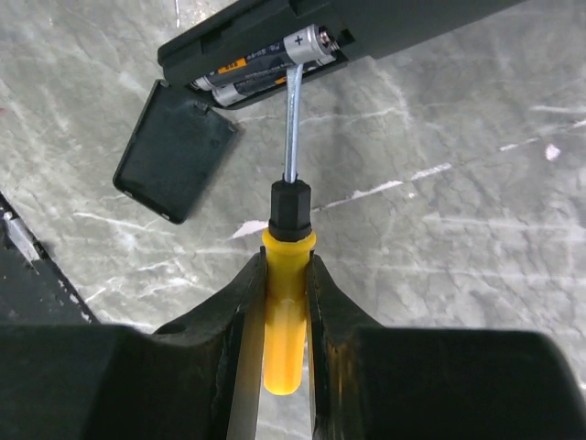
1. Is it the case that the surface at [149, 165] is closer to the camera than the surface at [466, 27]? Answer yes or no.
No.
2. What depth would a depth sensor at the camera report for the surface at [199, 57], in cm? Leave out the unit.
9.8
3. How far does the surface at [479, 355] lie from the point of view of this shot, in cm? Leave out the unit.
3.2
4. The surface at [327, 260] and the surface at [268, 232]: which is further from the camera?
surface at [327, 260]
5. distance camera the surface at [414, 216]
In cm, please. Leave out the unit.
17.2
6. Calculate the distance from the surface at [414, 216] to the surface at [479, 355]. In cm, please. Leave out the unit.
14.5
7. What distance separates the surface at [268, 232] from the surface at [327, 260], in cm? Leave out the unit.
6.6
